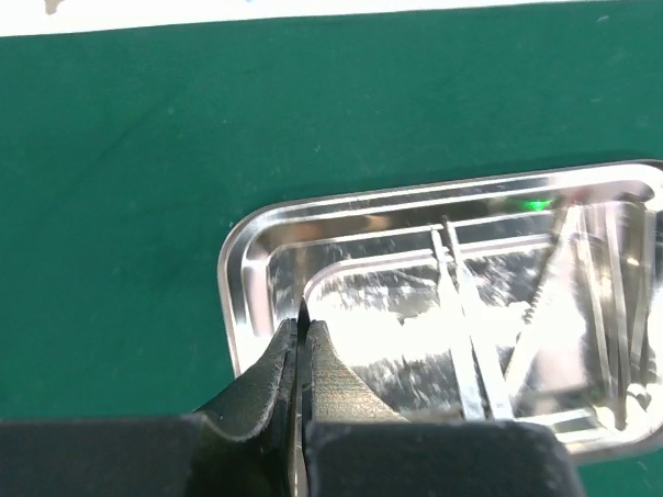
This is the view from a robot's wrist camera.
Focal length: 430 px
- nearer the camera, the spot at (377, 411) or the spot at (373, 239): The spot at (377, 411).
